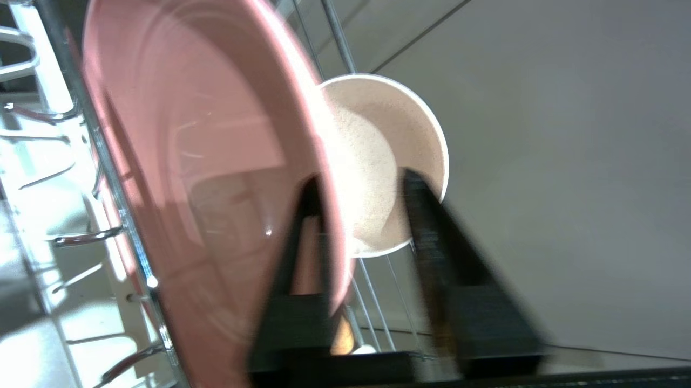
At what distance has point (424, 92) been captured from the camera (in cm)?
35.4

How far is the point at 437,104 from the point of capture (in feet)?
1.141
